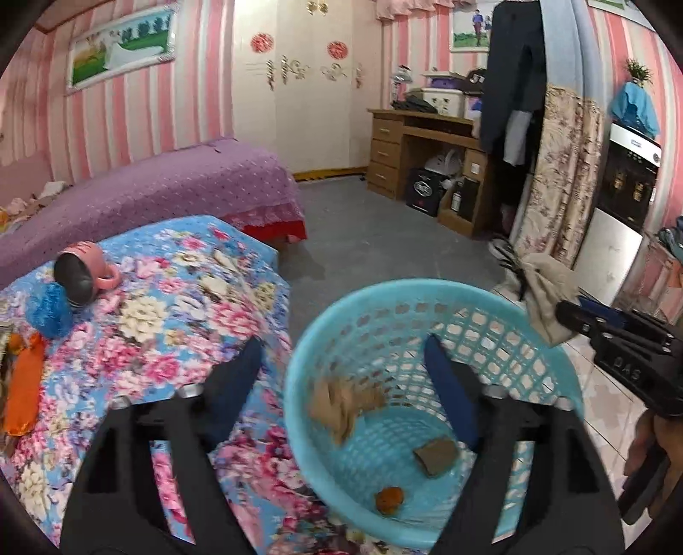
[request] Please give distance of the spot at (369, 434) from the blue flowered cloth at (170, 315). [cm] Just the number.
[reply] 31.2
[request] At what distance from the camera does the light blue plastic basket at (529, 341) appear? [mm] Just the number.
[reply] 215
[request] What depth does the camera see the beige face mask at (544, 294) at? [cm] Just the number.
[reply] 16.4
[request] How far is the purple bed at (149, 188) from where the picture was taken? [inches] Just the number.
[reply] 29.8
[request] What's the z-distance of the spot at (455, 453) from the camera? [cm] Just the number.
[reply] 28.2
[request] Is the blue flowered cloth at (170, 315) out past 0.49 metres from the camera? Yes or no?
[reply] no
